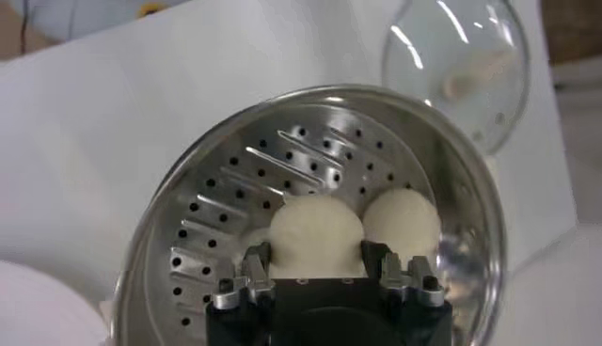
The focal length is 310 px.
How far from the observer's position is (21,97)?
0.323 meters

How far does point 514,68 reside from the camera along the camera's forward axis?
20.49 inches

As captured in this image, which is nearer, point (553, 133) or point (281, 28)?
point (281, 28)

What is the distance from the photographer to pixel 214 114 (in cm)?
38.8

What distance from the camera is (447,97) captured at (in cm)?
48.5

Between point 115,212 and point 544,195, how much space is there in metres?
0.708

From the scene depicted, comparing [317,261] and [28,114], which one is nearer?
[317,261]

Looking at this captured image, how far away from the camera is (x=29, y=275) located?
0.323 m

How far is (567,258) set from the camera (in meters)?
0.571

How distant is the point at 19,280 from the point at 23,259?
2.3 centimetres

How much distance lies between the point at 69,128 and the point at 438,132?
379 millimetres

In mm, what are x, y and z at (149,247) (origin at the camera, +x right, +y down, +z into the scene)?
(-111, 50, 222)

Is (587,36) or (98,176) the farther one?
(587,36)

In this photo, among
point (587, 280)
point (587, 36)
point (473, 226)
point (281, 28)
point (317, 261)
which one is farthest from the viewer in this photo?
point (587, 36)

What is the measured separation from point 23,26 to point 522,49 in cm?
116.7

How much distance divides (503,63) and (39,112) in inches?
23.09

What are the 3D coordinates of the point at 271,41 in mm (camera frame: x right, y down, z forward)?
(-42, -178, 402)

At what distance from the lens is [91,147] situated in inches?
13.69

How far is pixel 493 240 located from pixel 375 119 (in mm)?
145

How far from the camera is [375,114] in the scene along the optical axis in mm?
277

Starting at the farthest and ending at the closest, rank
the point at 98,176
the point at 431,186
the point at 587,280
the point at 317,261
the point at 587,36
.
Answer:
the point at 587,36 > the point at 587,280 > the point at 98,176 > the point at 431,186 > the point at 317,261

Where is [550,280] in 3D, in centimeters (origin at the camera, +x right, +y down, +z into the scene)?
(44.2, 18.2, 54.7)

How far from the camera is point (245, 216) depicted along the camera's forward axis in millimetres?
259
